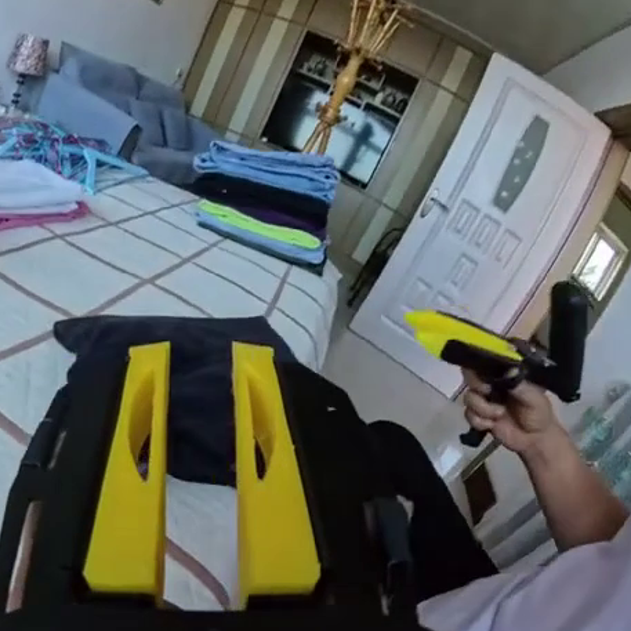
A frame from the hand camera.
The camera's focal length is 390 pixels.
Q1. Distance of the surface at <379, 227> from the lens?
A1. 4.43 m

Q2. Roughly how much farther back than the surface at <229, 160> is the surface at <87, 73>?
A2. 1.17 m

Q3. depth from camera for the surface at <118, 80>
A3. 2.64 m

Q4. So which is further, the surface at <459, 236> or the surface at <358, 127>?
A4. The surface at <358, 127>

Q5. Please determine how far apart the surface at <118, 80> and the surface at <379, 227> are.
A5. 3.04 m

Q6. What is the true 3D distance from the surface at <376, 131> to the surface at <229, 160>?
A6. 3.68 m

Q7. Tell me the distance from the viewpoint to the surface at <376, 131>.
A7. 4.25 m

